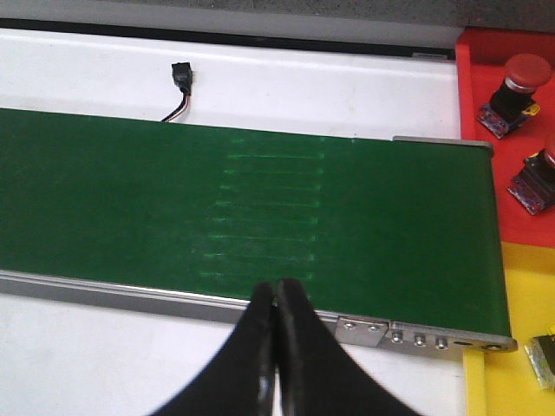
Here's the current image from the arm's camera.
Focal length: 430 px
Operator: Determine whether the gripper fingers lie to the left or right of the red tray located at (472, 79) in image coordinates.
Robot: left
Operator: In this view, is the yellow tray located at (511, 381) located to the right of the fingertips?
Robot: yes
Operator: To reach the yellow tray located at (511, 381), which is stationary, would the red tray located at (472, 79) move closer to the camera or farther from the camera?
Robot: closer
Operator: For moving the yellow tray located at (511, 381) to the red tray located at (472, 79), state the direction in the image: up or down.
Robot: up
